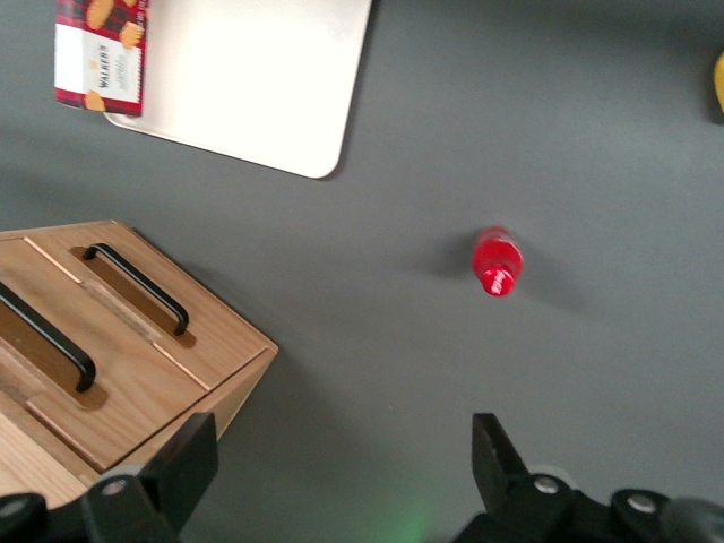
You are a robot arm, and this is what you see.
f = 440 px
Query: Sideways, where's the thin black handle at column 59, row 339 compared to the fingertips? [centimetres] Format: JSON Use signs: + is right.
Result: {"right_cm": -28.9}
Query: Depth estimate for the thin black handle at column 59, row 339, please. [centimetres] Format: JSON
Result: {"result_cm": 41.7}
